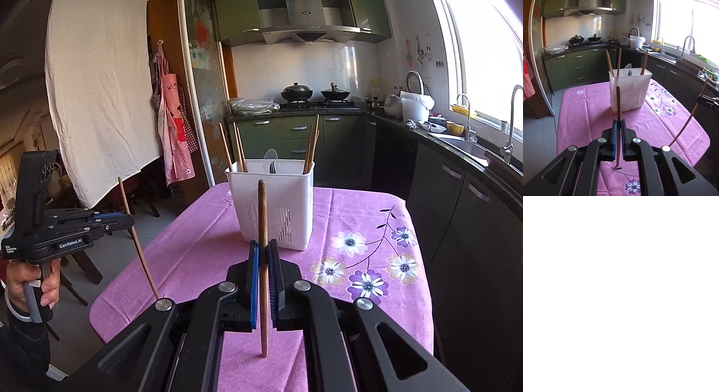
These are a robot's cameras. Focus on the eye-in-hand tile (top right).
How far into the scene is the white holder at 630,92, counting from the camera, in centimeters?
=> 32.3
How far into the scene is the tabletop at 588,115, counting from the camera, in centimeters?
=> 35.2
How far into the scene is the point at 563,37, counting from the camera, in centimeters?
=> 140.3
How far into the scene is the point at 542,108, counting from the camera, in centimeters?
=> 99.8
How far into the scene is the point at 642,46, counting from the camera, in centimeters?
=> 136.9
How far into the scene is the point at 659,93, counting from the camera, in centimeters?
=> 50.7
